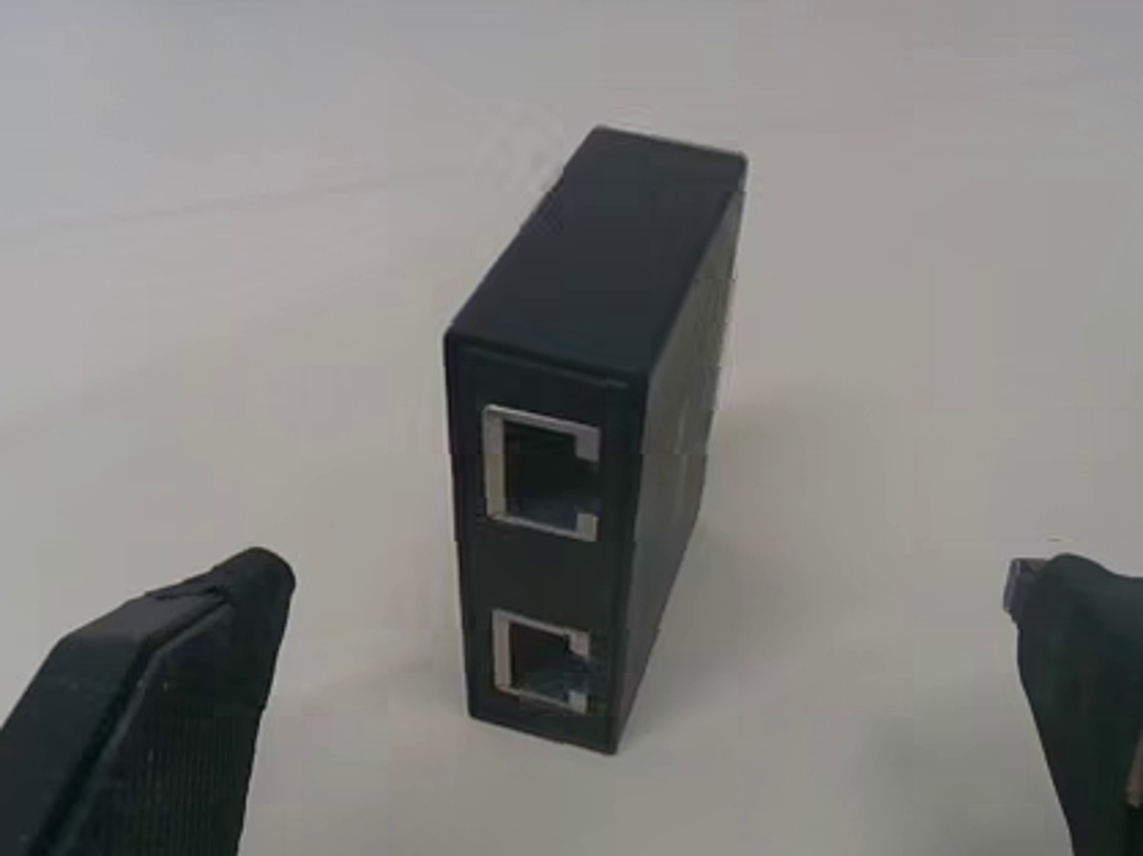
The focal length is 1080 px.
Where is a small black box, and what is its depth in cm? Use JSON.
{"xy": [583, 348], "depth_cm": 10.4}
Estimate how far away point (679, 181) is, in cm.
12.3
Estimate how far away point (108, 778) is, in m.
0.065
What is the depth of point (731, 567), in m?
0.157
